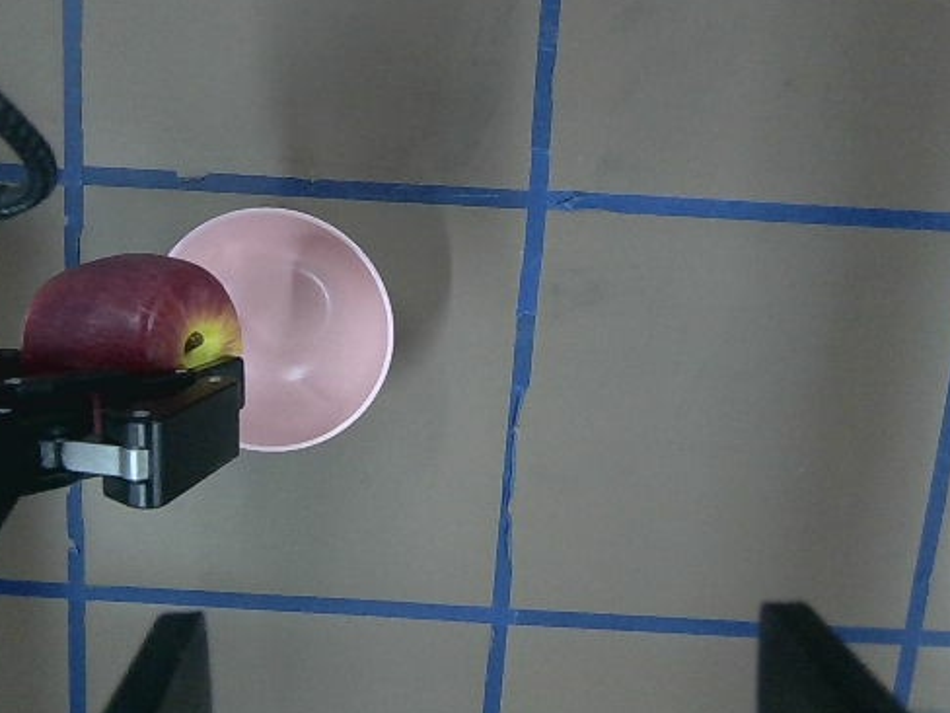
(1) Direction check: does moving the apple to the bowl at pixel (304, 289) mean going left or right in the image?
Solution: right
(2) Measured from the camera, is the apple closer or farther than the bowl at pixel (304, 289)?
Solution: closer
